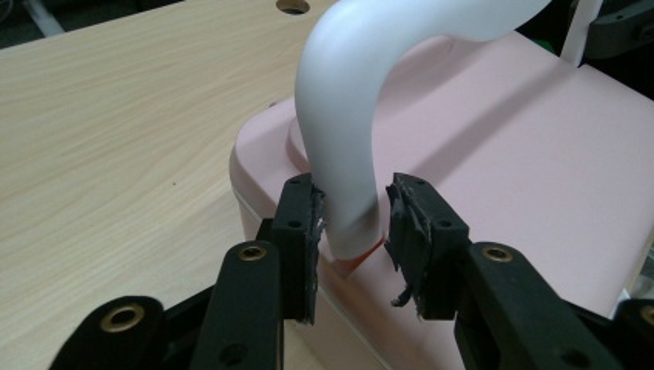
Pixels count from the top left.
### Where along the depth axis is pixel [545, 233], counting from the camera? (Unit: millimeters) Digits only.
137

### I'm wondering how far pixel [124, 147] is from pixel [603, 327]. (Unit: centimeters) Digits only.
35.0

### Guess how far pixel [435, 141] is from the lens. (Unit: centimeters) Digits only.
17.0

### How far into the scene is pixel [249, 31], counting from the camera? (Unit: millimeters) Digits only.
439

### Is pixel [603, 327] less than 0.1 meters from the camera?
yes

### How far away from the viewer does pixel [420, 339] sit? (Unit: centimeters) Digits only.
9.3

